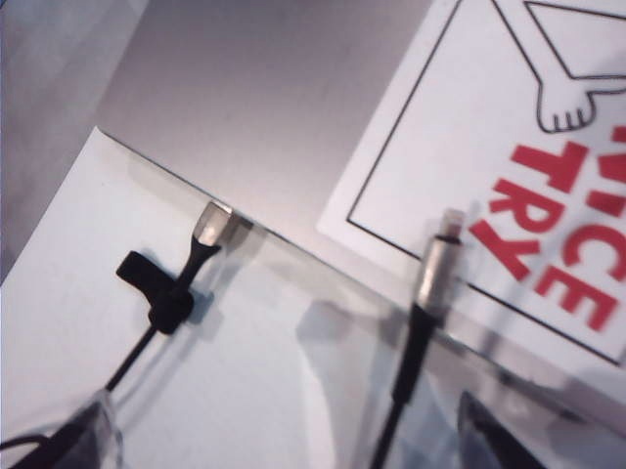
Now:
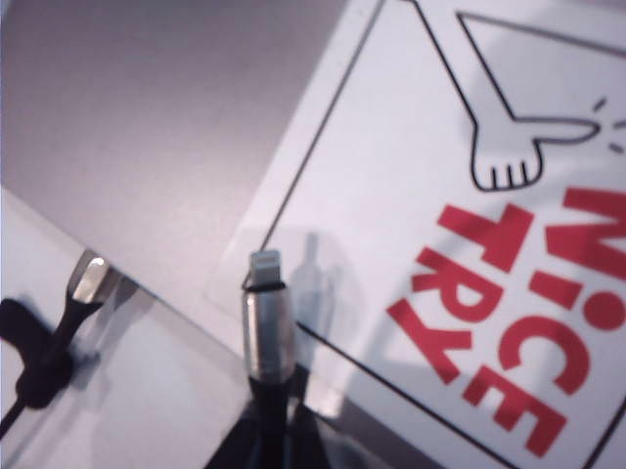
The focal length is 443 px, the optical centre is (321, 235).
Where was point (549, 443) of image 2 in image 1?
[605, 321]
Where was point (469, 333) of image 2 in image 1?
[537, 242]
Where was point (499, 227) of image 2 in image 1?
[560, 159]
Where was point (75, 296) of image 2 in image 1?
[200, 240]
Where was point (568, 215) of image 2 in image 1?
[616, 146]
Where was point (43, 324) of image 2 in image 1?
[165, 272]
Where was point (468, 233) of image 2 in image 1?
[535, 165]
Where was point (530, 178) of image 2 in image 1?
[585, 120]
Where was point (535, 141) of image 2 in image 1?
[588, 93]
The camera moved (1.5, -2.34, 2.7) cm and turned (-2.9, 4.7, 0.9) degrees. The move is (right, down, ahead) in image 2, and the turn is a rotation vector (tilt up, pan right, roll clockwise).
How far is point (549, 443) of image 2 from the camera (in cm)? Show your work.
Match in image 1: (605, 321)
Lens distortion: small
With the camera's turn undone = (605, 321) rotated by (2.9, -4.7, -0.9) degrees = (555, 291)
Parallax in y = 291 − 443 = -152 px
Pixels from centre = 291 − 235 = 56 px
Depth = (focal length × move down − pixels from centre × move ahead) / parallax = (443 × (-2.34) − 56 × 2.7) / (-152) = (-1036.62 − 151.2) / (-152) = -1187.82 / (-152) = 7.8 cm
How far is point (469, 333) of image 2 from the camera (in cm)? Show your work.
Match in image 1: (537, 242)
Lens distortion: small
With the camera's turn undone = (537, 242) rotated by (2.9, -4.7, -0.9) degrees = (494, 217)
Parallax in y = 217 − 333 = -116 px
Pixels from centre = 217 − 235 = -18 px
Depth = (focal length × move down − pixels from centre × move ahead) / parallax = (443 × (-2.34) − (-18) × 2.7) / (-116) = (-1036.62 − (-48.6)) / (-116) = -988.02 / (-116) = 8.5 cm
